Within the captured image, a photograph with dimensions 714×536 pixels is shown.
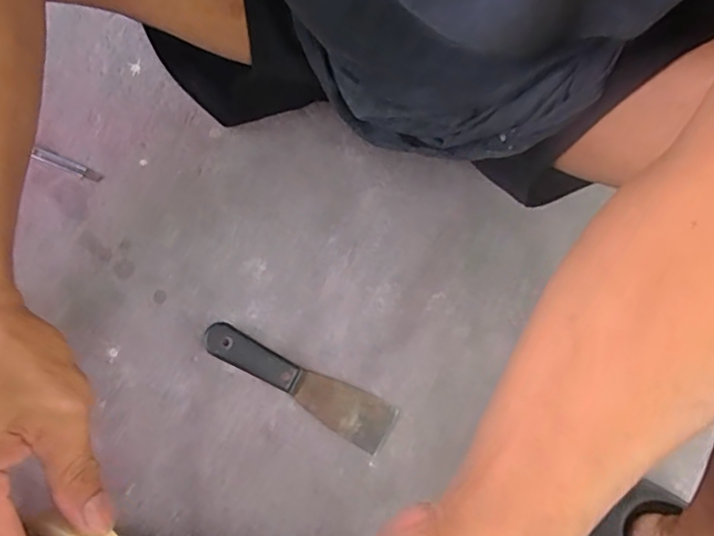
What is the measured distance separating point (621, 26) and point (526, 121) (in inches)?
4.47

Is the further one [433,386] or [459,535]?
[433,386]

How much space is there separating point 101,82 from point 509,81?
41.6 centimetres

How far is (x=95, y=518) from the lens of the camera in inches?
9.26

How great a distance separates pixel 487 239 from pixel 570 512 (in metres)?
0.39

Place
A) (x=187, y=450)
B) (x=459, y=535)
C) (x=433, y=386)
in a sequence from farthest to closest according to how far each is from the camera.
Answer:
(x=433, y=386) > (x=187, y=450) > (x=459, y=535)

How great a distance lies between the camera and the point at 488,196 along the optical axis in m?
0.62

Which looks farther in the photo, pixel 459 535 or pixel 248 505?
pixel 248 505

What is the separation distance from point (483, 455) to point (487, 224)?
14.81 inches

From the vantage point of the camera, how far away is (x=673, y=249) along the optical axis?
0.879 ft

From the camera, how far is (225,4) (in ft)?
1.36

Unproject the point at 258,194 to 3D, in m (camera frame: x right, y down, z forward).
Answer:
(-0.105, -0.078, 0.579)

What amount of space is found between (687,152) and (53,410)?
31.2 centimetres

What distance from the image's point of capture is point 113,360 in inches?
20.34

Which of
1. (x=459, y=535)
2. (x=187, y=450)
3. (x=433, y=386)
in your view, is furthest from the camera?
(x=433, y=386)

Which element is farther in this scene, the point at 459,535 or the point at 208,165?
the point at 208,165

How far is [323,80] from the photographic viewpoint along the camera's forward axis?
0.48m

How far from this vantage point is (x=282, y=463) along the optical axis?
0.53 m

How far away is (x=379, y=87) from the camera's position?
1.466ft

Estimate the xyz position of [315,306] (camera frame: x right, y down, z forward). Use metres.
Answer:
(-0.044, 0.039, 0.565)

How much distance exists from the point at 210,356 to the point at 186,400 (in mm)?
48

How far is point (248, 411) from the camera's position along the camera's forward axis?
535 mm

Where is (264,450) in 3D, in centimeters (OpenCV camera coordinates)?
(-9.1, 17.5, 53.1)
